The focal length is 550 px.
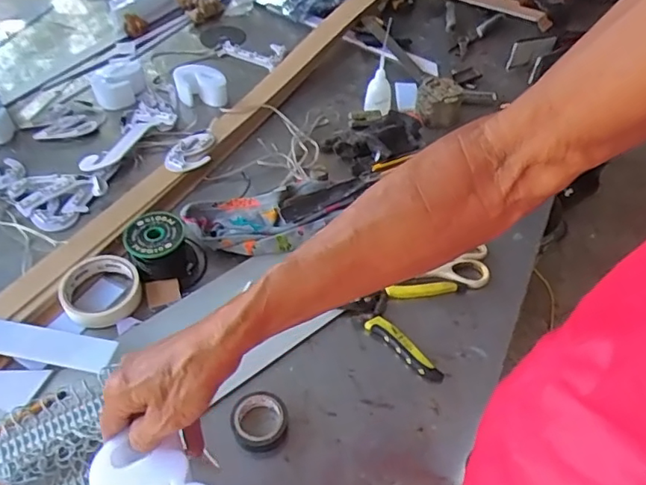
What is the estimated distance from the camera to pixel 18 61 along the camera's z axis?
1005 mm

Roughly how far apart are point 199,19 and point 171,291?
70.3cm

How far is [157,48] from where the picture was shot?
105.1cm

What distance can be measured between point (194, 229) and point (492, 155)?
447 mm

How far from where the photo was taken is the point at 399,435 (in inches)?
22.22

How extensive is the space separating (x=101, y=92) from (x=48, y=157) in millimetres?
151

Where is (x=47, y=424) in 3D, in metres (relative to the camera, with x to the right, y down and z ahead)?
(-0.269, 0.178, 0.540)

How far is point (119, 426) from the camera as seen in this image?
41.7 cm

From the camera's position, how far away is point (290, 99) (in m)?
0.98

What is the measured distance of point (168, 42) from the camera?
3.511 ft

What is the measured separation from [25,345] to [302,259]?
382 mm

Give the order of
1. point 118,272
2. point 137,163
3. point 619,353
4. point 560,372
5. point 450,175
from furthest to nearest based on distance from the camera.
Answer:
point 137,163 > point 118,272 > point 450,175 > point 560,372 > point 619,353

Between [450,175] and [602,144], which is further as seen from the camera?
[450,175]

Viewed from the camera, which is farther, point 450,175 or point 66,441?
point 66,441

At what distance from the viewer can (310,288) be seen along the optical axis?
39.2 cm

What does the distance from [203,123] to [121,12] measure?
0.37 meters

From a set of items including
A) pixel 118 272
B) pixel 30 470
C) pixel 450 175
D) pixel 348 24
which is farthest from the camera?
pixel 348 24

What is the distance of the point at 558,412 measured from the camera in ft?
0.98

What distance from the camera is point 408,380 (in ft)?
1.99

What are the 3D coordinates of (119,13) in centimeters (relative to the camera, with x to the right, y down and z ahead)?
(-40.0, -45.1, 109.1)

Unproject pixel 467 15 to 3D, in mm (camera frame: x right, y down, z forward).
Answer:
(305, -478, 1168)

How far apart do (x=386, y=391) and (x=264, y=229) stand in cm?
25.3

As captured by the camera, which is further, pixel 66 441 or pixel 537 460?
pixel 66 441
